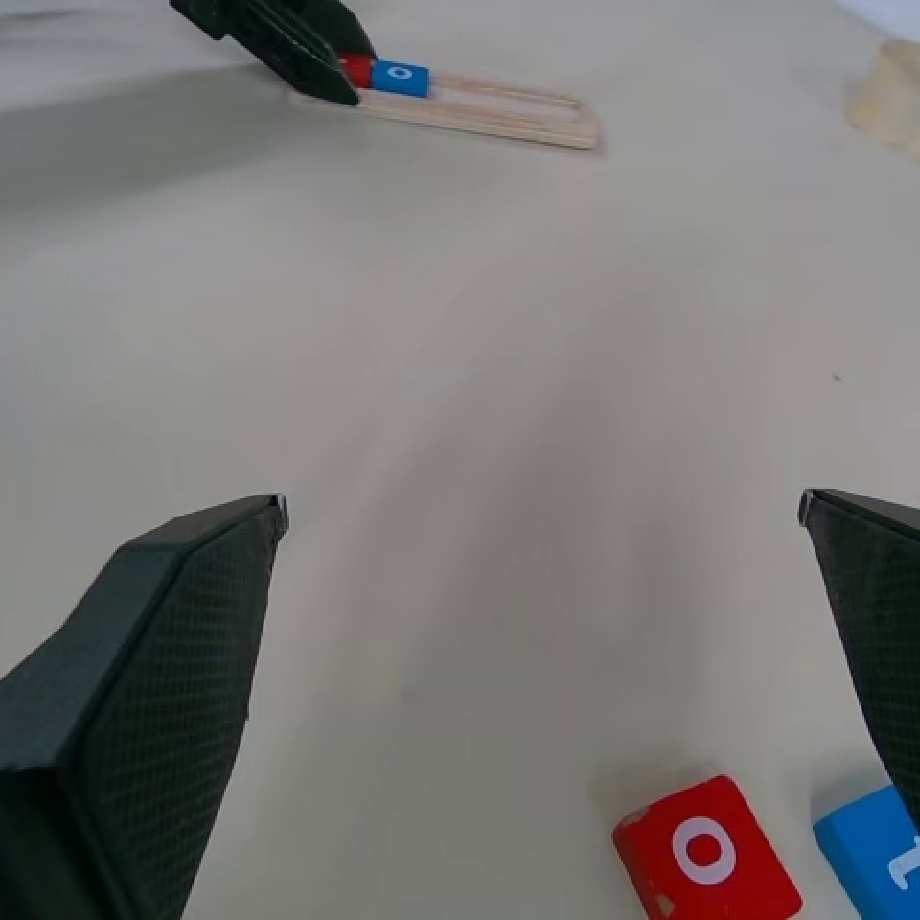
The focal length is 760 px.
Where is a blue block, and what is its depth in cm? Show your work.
Position in the image: (393, 77)
Opposite edges: (372, 73), (429, 82)
Size in pixels = √((429 − 372)² + (82 − 73)²) = 58 px
Physical size ≈ 2.9 cm
Distance = focal length × physical size / size in pixels = 760 × 2.9 / 58 = 38.0 cm
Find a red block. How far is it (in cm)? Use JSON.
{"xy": [696, 851], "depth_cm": 15.5}
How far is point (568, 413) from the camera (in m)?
0.255
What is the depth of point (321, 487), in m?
0.219
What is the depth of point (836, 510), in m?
0.095
